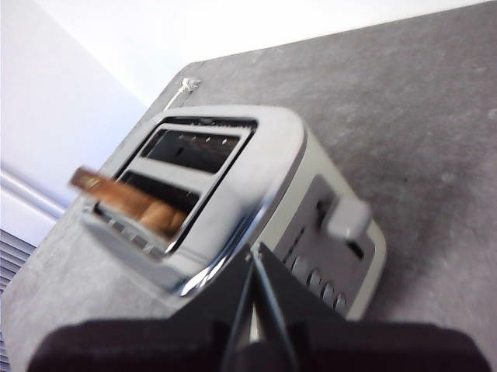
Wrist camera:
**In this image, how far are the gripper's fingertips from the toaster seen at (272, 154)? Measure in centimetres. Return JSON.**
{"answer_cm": 11.2}

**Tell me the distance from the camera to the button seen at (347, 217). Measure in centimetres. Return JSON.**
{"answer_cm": 22.0}

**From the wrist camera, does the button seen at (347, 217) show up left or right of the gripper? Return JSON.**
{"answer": "right"}

